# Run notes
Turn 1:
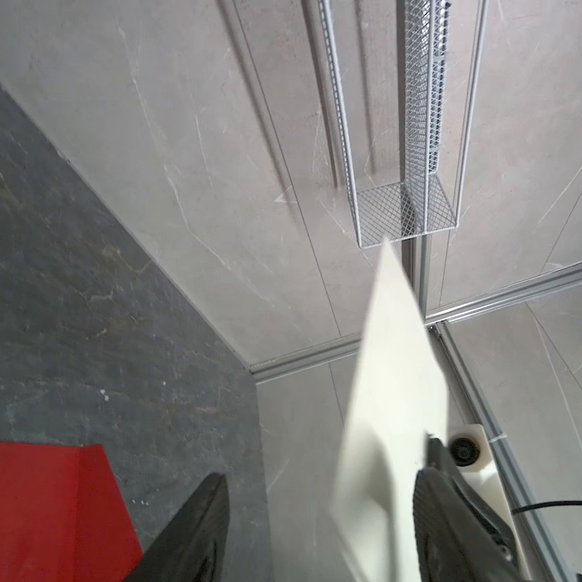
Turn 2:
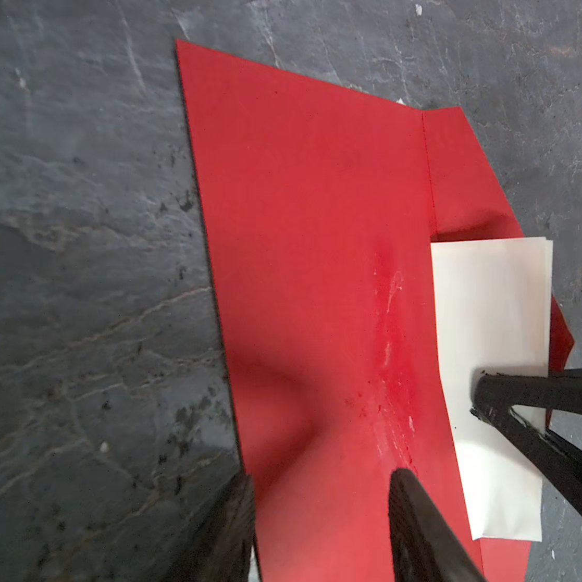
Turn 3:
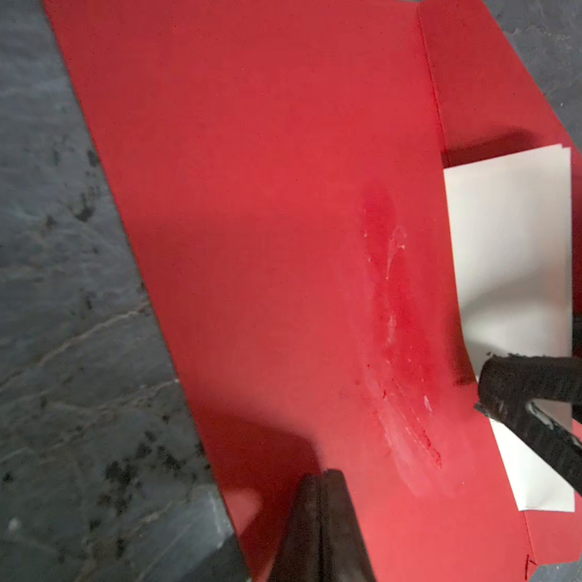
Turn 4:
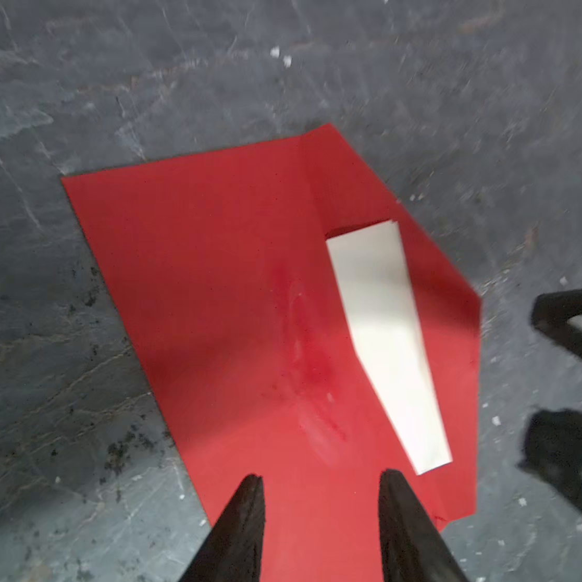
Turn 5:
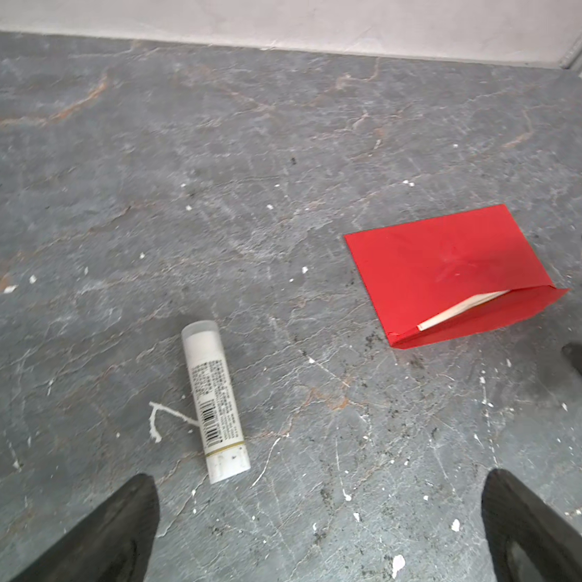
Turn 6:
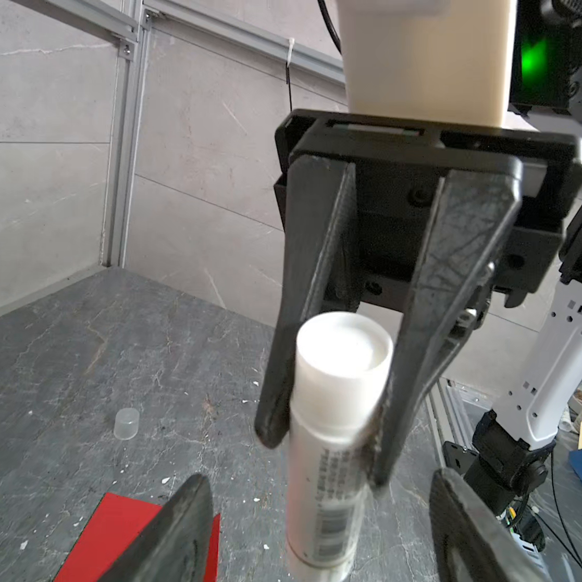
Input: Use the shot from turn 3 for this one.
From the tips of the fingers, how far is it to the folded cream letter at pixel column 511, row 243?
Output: Approximately 97 mm.
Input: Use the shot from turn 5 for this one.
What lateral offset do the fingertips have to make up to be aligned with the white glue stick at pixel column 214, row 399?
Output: Left: 67 mm.
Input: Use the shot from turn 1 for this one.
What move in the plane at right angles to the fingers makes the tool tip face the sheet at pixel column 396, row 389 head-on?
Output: Right: 28 mm, up: 3 mm.
